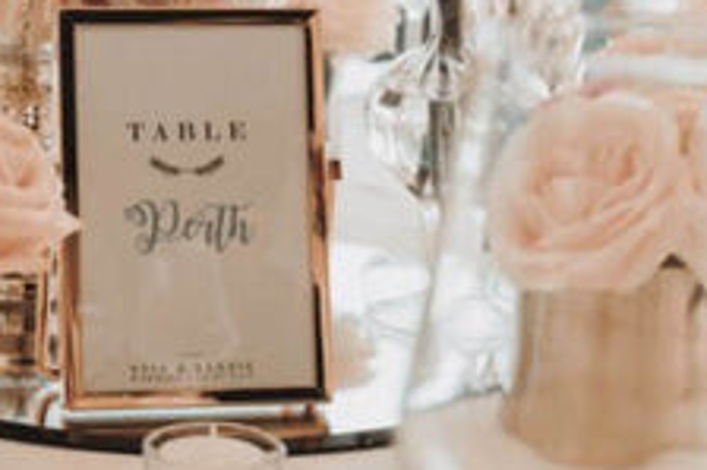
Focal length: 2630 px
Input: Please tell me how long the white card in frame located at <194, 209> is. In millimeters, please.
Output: 162 millimetres
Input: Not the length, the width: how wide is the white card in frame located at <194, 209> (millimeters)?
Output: 104 millimetres
